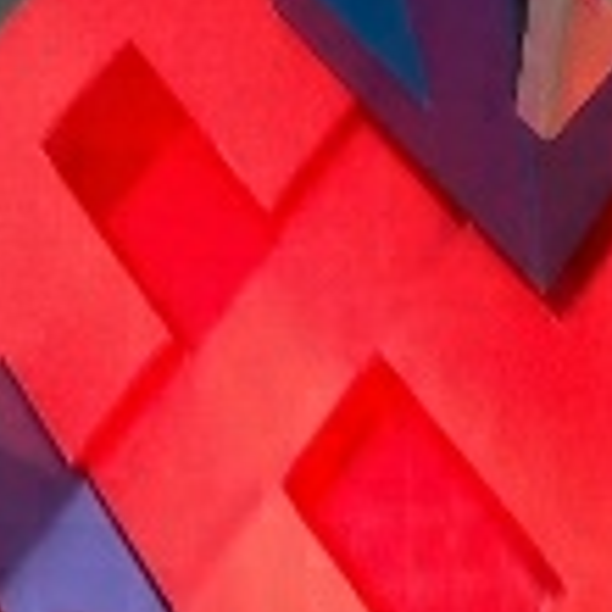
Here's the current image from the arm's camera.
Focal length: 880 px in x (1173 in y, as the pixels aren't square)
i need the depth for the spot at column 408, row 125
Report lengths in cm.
20.8 cm
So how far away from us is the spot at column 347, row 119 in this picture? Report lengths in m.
0.240 m
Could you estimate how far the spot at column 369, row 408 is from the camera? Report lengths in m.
0.245 m
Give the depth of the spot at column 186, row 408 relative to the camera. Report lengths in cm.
23.8 cm
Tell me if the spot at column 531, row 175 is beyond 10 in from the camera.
no
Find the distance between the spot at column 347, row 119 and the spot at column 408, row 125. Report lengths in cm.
3.5 cm
